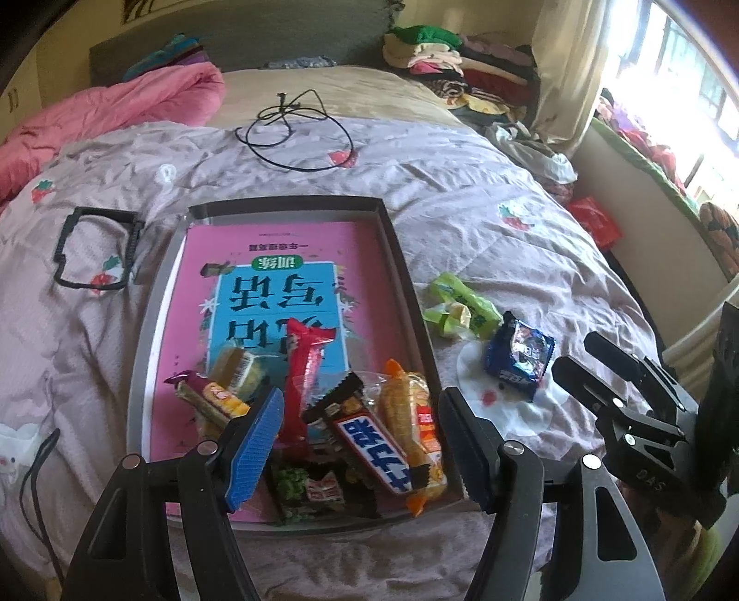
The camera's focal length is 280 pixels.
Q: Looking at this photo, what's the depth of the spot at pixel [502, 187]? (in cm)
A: It's about 42.6 centimeters away.
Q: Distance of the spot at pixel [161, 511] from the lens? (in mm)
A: It's roughly 51 millimeters from the lens.
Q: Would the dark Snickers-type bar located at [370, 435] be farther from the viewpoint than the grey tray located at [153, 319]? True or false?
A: False
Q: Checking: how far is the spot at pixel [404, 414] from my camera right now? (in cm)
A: Around 16.5 centimeters.
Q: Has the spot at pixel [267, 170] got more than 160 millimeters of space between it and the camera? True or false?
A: True
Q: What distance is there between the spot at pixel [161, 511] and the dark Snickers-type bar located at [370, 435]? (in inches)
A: approx 4.2 inches
